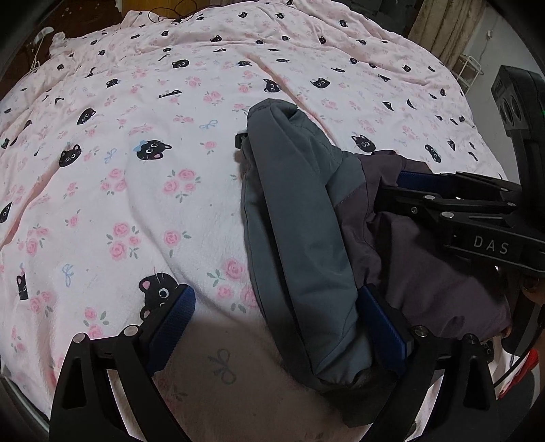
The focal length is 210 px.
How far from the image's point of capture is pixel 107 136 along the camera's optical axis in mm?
156

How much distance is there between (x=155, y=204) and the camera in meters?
0.119

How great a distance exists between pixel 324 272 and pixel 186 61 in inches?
17.24

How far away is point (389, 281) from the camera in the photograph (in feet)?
0.316

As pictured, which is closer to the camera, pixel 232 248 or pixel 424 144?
pixel 232 248

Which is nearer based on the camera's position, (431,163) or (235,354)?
(235,354)

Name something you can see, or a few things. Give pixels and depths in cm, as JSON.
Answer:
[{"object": "pink cat-print bedspread", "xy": [136, 169], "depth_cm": 13.3}]

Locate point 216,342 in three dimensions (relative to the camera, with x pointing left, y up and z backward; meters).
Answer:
(0.028, -0.055, -0.089)

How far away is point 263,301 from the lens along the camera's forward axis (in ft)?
0.333

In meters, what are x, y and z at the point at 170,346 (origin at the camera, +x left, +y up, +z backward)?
(0.043, -0.049, -0.071)

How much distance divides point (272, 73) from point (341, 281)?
1.093ft

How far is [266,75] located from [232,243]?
0.950 feet

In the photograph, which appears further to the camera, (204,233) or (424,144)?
(424,144)

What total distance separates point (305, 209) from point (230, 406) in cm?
10.4

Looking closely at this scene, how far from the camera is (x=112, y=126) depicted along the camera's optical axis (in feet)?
0.539

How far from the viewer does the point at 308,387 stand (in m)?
0.084

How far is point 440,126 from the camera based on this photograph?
31.5cm

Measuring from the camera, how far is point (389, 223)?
0.350ft
